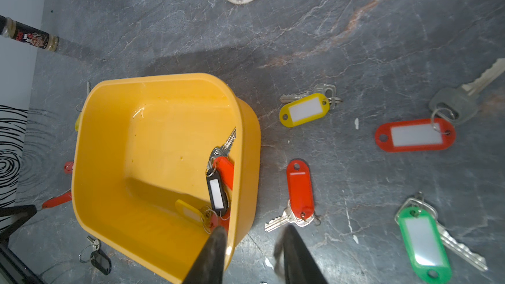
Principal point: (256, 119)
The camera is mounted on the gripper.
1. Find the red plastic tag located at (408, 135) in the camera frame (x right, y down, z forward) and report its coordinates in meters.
(0.119, 0.013, 0.151)
